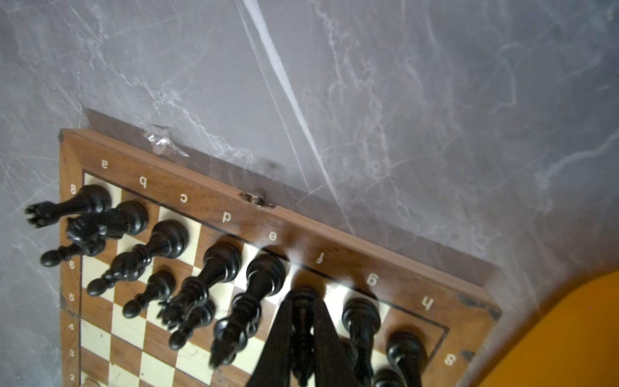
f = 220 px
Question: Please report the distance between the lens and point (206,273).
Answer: 3.9 inches.

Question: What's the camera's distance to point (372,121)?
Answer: Approximately 4.0 inches.

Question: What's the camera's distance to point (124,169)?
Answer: I'd estimate 4.7 inches.

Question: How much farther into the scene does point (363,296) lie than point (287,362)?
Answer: Roughly 1.6 inches.

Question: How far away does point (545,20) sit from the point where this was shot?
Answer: Approximately 3.2 inches.

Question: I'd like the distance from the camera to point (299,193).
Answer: 4.6 inches.

